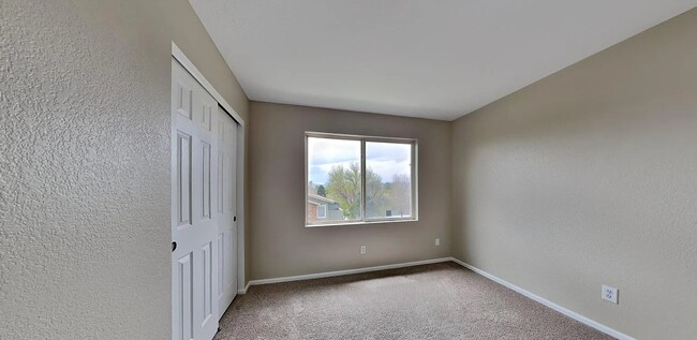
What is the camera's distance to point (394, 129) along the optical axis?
11.9ft

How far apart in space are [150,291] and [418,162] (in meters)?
3.36

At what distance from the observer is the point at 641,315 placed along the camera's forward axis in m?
1.84

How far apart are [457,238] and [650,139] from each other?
238cm

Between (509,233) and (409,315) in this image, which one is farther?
(509,233)

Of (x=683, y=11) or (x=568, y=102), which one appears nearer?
(x=683, y=11)

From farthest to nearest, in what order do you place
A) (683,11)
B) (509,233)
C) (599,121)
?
(509,233) > (599,121) > (683,11)

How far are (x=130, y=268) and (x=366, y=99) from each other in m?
2.63

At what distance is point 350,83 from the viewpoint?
255 cm

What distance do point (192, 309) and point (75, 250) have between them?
117 centimetres

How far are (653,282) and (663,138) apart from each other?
105 centimetres

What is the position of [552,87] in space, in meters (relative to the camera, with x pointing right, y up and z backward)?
(2.07, 0.84, -2.47)

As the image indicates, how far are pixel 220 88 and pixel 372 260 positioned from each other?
2788mm

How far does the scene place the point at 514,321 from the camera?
2.21 metres

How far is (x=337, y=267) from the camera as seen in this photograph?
327 cm

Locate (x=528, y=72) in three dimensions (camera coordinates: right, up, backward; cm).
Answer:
(178, 97, -242)

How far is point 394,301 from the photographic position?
2553 millimetres

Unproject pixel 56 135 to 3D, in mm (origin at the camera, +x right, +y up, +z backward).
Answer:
(-766, 90, -639)

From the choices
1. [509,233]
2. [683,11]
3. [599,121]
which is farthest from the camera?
[509,233]

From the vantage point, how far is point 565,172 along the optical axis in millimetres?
2344

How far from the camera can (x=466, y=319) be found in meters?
2.25

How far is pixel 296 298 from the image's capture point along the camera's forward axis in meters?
2.61

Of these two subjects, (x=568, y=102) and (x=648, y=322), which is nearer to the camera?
(x=648, y=322)
